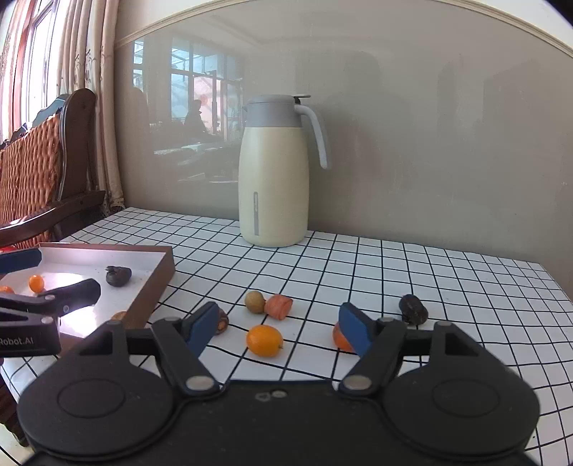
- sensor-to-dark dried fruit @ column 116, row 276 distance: 34.4 centimetres
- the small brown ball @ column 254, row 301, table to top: 2.5 centimetres
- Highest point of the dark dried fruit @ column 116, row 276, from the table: 3.1 centimetres
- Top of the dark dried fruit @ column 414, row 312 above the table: 3.5 centimetres
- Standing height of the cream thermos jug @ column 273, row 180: 25.6 centimetres
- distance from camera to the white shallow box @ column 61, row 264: 39.2 centimetres
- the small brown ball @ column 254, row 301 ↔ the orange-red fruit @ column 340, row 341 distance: 11.3 centimetres
